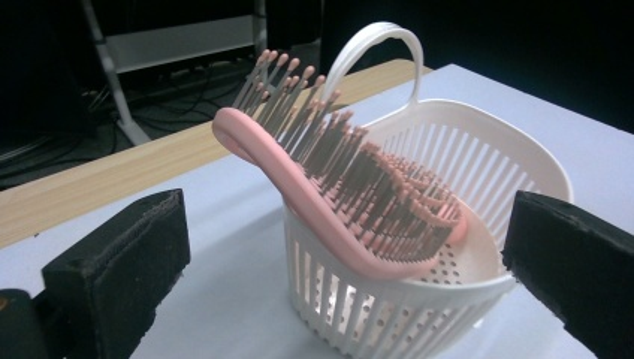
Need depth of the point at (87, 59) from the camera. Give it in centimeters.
162.7 centimeters
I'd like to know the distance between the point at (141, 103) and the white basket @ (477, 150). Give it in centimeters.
181.3 centimeters
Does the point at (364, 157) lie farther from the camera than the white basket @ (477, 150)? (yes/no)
no
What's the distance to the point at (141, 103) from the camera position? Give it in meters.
1.676 meters
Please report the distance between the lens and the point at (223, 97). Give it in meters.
1.778 meters
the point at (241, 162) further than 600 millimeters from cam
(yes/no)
no
